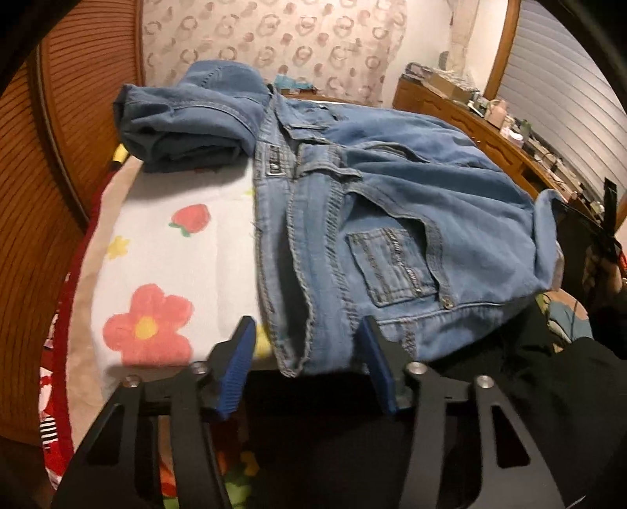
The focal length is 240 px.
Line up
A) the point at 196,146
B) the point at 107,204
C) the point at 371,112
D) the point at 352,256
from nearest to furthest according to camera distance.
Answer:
the point at 352,256 < the point at 196,146 < the point at 371,112 < the point at 107,204

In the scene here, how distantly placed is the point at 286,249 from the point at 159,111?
178 mm

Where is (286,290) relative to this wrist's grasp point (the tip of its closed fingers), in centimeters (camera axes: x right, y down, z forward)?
(-1.2, -1.9, 1.1)

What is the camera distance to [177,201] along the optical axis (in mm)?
187

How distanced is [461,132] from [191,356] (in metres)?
0.65

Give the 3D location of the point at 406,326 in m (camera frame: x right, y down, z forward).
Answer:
(0.060, 0.038, 0.133)

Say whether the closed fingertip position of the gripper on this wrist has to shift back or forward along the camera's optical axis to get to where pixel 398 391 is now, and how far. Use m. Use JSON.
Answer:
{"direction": "back", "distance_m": 0.064}

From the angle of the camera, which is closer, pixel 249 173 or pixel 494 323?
pixel 494 323

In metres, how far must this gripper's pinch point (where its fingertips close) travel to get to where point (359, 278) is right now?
0.05

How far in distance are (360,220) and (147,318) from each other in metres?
0.17

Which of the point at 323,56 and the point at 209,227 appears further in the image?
the point at 323,56

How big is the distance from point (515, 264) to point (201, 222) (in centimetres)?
28.3

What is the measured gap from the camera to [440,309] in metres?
0.14

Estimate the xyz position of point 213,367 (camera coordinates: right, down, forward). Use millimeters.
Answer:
(-34, 38, 77)

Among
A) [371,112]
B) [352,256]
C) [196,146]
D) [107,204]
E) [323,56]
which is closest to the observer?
[352,256]

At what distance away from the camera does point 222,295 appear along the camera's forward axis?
0.14 meters

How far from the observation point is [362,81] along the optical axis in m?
1.64

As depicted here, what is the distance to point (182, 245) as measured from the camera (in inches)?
6.23

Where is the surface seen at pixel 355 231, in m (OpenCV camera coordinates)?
(0.035, -0.023, 0.175)

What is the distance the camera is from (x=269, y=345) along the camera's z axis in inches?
4.96

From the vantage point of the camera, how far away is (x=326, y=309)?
0.402ft

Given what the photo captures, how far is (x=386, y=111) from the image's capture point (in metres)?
0.38

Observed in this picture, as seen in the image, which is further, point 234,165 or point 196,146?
point 234,165

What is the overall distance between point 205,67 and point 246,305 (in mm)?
383

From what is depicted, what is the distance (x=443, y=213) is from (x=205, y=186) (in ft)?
0.73

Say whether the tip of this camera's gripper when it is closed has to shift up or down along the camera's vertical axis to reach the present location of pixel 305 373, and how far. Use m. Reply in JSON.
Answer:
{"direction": "down", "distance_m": 0.020}

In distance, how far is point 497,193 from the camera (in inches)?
10.22
